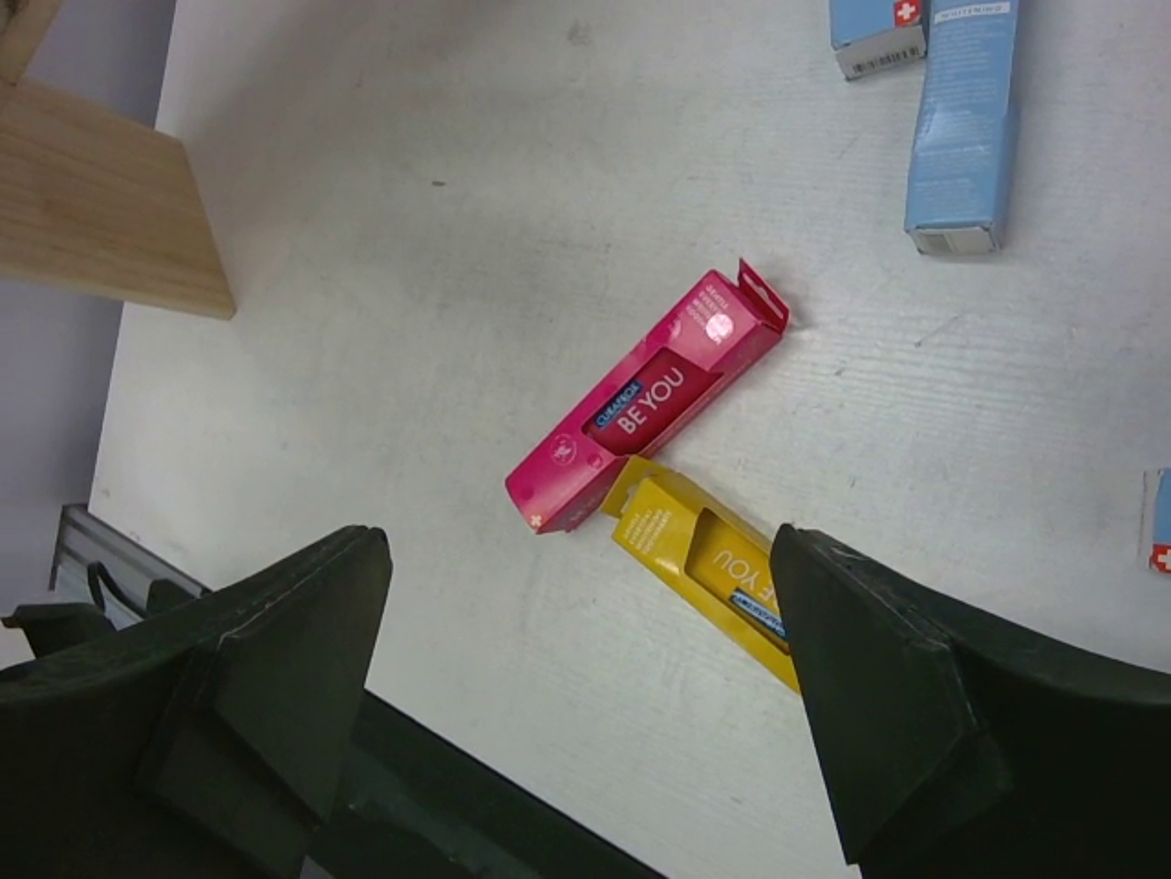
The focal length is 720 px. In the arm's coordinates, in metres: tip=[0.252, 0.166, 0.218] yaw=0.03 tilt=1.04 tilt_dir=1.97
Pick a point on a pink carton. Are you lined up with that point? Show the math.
Pink carton: at (721, 328)
Where the gripper would land, going straight down: (821, 504)
Offset right in the image ≈ -0.037 m
Offset up in the image ≈ 0.081 m
Image right, in the arm's axes = (cos(yaw), sin(yaw)) = (cos(0.03), sin(0.03)) = (1.000, 0.030)
Image up, in the arm's axes = (-sin(yaw), cos(yaw)) = (-0.030, 1.000)
Move = offset right × image right + offset up × image up = -0.037 × (1.000, 0.030) + 0.081 × (-0.030, 1.000) = (-0.039, 0.080) m
Goal = tip + move = (0.252, 0.166) + (-0.039, 0.080) = (0.213, 0.246) m
Distance to move = √((-0.039)² + 0.080²) = 0.089 m
Lined up (within 0.02 m)? 0.089 ≥ 0.02, so no
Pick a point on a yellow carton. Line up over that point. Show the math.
Yellow carton: at (677, 530)
Where the gripper would land, going straight down: (821, 504)
Offset right in the image ≈ -0.059 m
Offset up in the image ≈ -0.012 m
Image right, in the arm's axes = (cos(yaw), sin(yaw)) = (cos(0.03), sin(0.03)) = (1.000, 0.030)
Image up, in the arm's axes = (-sin(yaw), cos(yaw)) = (-0.030, 1.000)
Move = offset right × image right + offset up × image up = -0.059 × (1.000, 0.030) + (-0.012) × (-0.030, 1.000) = (-0.059, -0.014) m
Goal = tip + move = (0.252, 0.166) + (-0.059, -0.014) = (0.193, 0.152) m
Distance to move = √((-0.059)² + (-0.014)²) = 0.061 m
Already lined up (within 0.02 m)? 0.061 ≥ 0.02, so no
